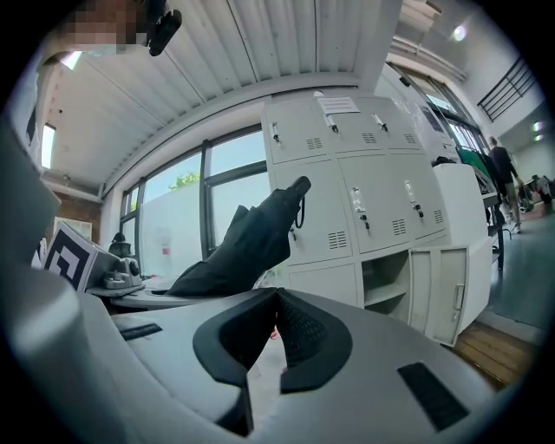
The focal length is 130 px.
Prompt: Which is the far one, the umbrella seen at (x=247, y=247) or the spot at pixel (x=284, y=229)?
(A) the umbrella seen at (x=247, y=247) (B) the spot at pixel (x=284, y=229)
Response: (B)

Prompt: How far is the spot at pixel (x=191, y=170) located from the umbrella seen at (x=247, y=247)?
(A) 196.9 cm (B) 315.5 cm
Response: (A)

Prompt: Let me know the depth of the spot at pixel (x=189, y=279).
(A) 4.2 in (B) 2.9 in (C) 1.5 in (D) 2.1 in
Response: (A)

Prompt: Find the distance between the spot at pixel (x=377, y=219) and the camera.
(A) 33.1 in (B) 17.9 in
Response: (B)

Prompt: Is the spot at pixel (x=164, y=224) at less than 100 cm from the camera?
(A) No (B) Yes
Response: (A)

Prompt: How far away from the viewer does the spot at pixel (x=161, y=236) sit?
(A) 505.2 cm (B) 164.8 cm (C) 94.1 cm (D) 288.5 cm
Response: (C)

